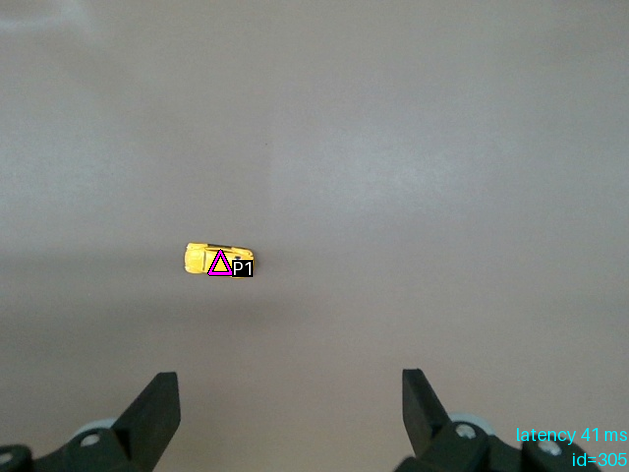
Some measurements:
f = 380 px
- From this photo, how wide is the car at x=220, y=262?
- 0.045 metres
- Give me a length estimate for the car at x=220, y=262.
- 0.107 metres
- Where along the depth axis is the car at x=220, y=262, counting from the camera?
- 0.569 metres
